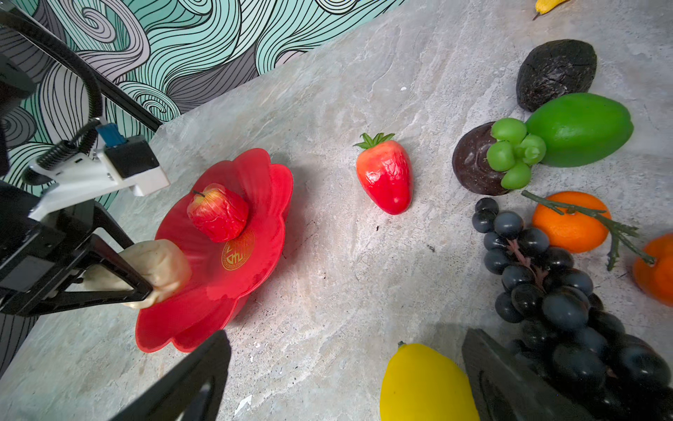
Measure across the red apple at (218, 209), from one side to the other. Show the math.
Physical span ≈ 6.2 cm
Opposite edges: (203, 232), (231, 191)
Apparent span = √((231 - 203)² + (232 - 191)²) = 50 px
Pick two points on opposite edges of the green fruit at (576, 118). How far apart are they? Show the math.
Physical span ≈ 5.4 cm
Opposite edges: (566, 95), (595, 161)
Apparent span = √((595 - 566)² + (161 - 95)²) = 72 px
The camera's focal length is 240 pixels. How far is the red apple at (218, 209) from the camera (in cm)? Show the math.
Distance from the camera = focal length × physical span / apparent span = 240 × 6.2 / 50 = 29.8 cm
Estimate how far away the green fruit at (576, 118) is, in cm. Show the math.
Distance from the camera = focal length × physical span / apparent span = 240 × 5.4 / 72 = 18.0 cm
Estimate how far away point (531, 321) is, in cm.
13.4
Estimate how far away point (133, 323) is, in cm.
36.1
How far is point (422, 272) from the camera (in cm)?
21.8
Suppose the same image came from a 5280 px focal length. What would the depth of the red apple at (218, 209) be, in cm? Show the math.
Distance from the camera = focal length × physical span / apparent span = 5280 × 6.2 / 50 = 654.7 cm
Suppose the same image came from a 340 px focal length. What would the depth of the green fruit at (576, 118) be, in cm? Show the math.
Distance from the camera = focal length × physical span / apparent span = 340 × 5.4 / 72 = 25.5 cm
